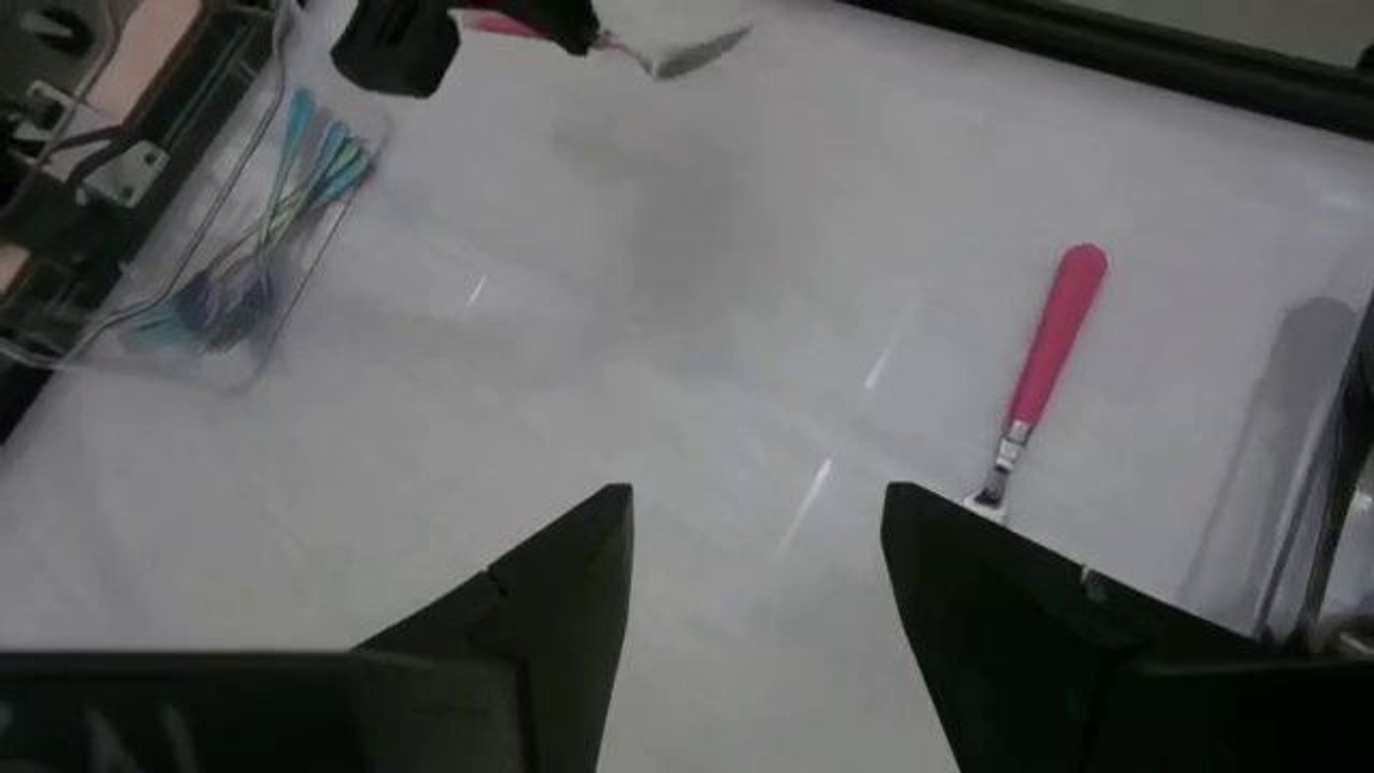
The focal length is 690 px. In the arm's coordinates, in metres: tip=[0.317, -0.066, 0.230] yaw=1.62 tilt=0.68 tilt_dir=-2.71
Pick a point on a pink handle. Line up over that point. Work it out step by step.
Pink handle: pixel (1080, 278)
Spot straight below the gripper: (857, 553)
Error right in the picture ≈ 0.111 m
Error up in the picture ≈ 0.126 m
Picture right, in the arm's axes = (cos(yaw), sin(yaw)) = (cos(1.62), sin(1.62)) = (-0.049, 0.999)
Picture up, in the arm's axes = (-sin(yaw), cos(yaw)) = (-0.999, -0.049)
Move = error right × picture right + error up × picture up = 0.111 × (-0.049, 0.999) + 0.126 × (-0.999, -0.049) = (-0.131, 0.105) m
New position = tip + move = (0.317, -0.066) + (-0.131, 0.105) = (0.186, 0.039) m
Distance to move = √((-0.131)² + 0.105²) = 0.168 m
Lined up to begin with (within 0.02 m)? 0.168 ≥ 0.02, so no
